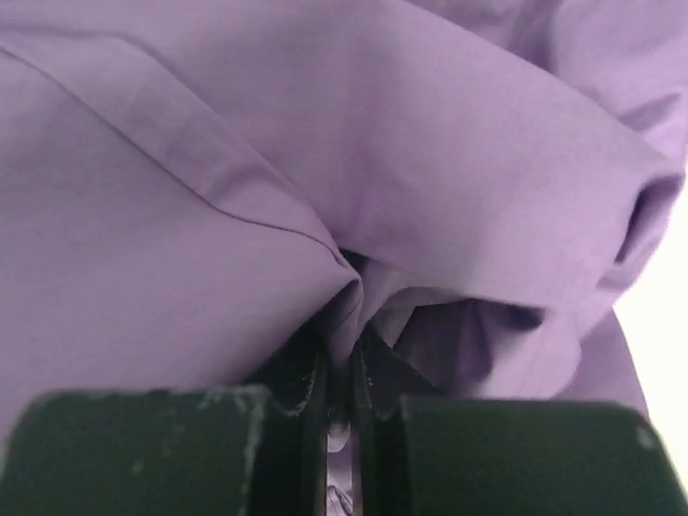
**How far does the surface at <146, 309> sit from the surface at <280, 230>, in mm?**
Around 41 mm, point to point.

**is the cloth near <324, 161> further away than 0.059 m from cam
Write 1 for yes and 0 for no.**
1

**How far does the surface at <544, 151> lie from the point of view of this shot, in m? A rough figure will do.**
Close to 0.12 m.

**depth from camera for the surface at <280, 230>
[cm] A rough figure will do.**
Around 12 cm.

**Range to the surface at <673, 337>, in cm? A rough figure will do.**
20 cm from the camera.

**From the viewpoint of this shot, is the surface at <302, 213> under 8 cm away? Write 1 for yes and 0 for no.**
0

